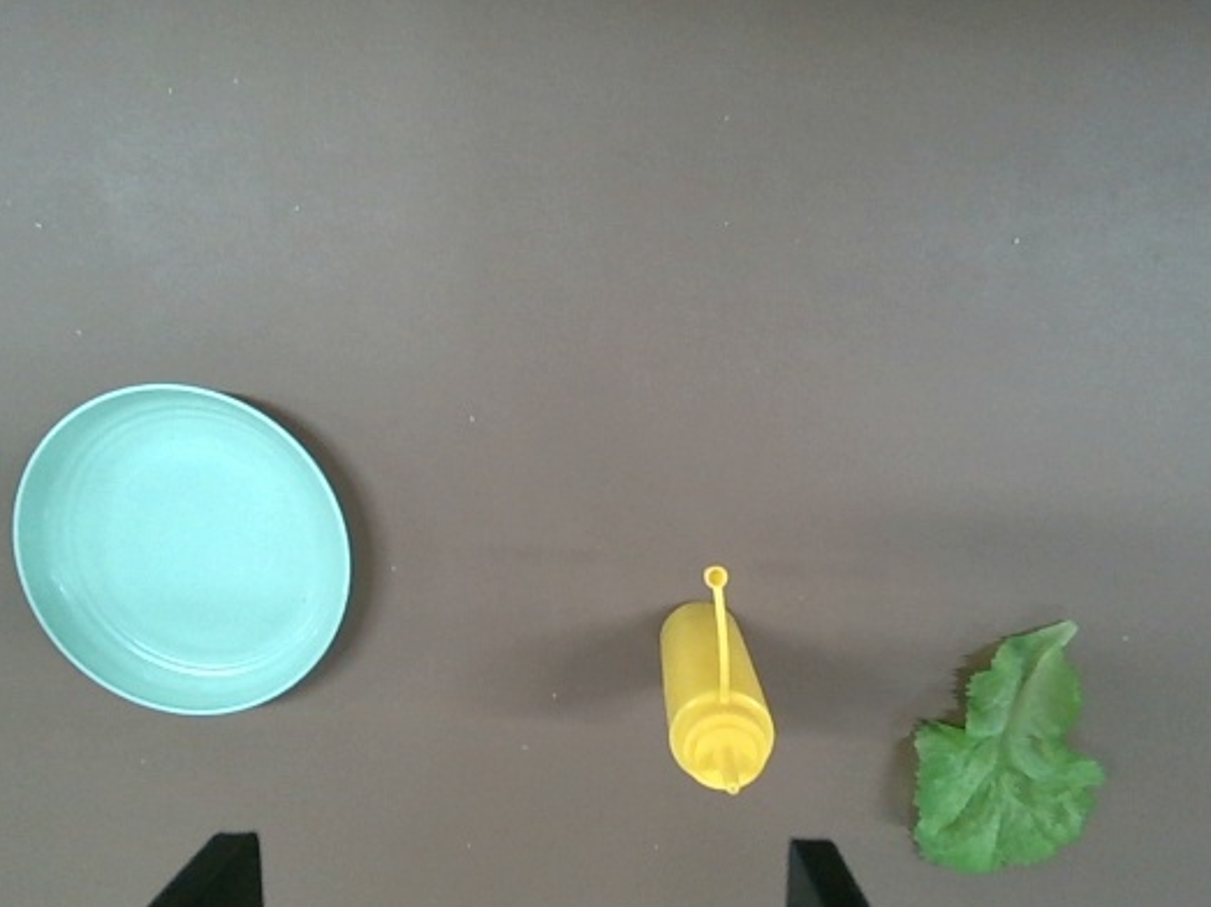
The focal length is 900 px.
**Suppose the mint-green plate @ <181, 542> gets flicked horizontally so it leaves the picture as soon as possible. Does it go right or left? Format: JSON**
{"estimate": "left"}

**If you packed items into a bag while scanning the picture left to right, would the leaf go in after the yellow squeeze bottle @ <721, 732>? Format: JSON**
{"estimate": "yes"}

**Taking horizontal pixel position as a number rising toward the right, does the yellow squeeze bottle @ <721, 732> score higher than the leaf? Format: JSON**
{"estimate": "no"}

**If you push the mint-green plate @ <181, 542> toward the centre of the photo, on which side of it are you, left or right? Format: JSON**
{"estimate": "left"}

